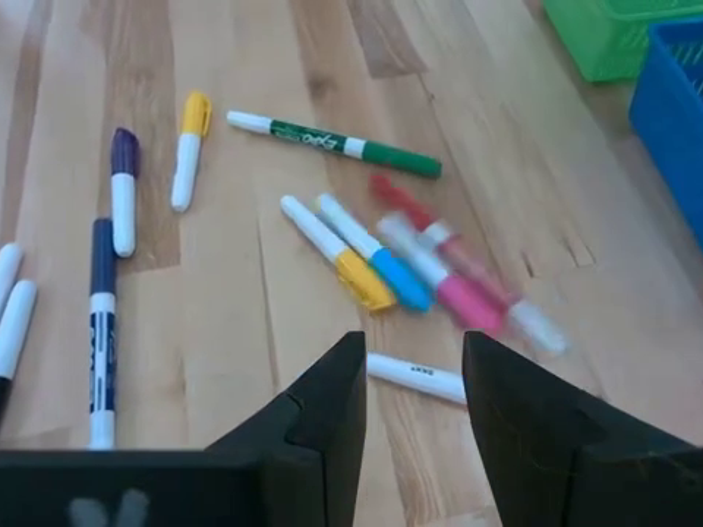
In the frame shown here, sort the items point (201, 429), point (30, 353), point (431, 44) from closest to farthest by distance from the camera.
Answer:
point (201, 429)
point (30, 353)
point (431, 44)

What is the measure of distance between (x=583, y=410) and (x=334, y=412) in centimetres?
3.6

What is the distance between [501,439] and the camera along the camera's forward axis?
8.1 centimetres

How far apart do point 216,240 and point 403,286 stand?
10.6 centimetres

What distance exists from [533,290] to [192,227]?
0.188 meters

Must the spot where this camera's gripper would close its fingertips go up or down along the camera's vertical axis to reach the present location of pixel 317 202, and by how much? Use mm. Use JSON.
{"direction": "up", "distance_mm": 54}

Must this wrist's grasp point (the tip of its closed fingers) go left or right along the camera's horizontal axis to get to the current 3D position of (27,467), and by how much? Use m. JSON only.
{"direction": "left", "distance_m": 0.039}

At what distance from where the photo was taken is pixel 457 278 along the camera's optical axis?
0.793 ft

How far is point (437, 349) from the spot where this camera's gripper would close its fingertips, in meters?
0.127

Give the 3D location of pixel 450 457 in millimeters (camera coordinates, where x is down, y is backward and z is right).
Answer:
(85, -207, 44)

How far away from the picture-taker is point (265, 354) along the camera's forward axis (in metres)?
0.232

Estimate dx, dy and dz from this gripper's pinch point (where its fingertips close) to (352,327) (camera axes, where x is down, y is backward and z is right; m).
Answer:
(0.013, -0.129, -0.014)

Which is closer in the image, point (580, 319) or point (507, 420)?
point (507, 420)

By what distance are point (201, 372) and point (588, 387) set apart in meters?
0.183

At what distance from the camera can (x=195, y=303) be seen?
0.246 meters

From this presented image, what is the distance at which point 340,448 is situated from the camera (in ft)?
0.228

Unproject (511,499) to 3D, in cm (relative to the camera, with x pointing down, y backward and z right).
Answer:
(3.9, -7.7, 2.7)

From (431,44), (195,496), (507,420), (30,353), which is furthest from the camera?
(431,44)

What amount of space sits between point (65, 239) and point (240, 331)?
0.385 feet

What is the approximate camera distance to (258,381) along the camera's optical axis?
0.741 ft

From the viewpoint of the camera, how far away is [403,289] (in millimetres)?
236

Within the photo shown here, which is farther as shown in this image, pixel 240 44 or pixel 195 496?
pixel 240 44

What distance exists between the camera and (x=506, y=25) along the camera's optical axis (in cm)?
34.3

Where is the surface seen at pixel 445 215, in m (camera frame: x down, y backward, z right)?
(-0.027, -0.267, 0.053)

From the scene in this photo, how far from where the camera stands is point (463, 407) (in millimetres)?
217

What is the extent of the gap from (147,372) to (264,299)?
0.065 m
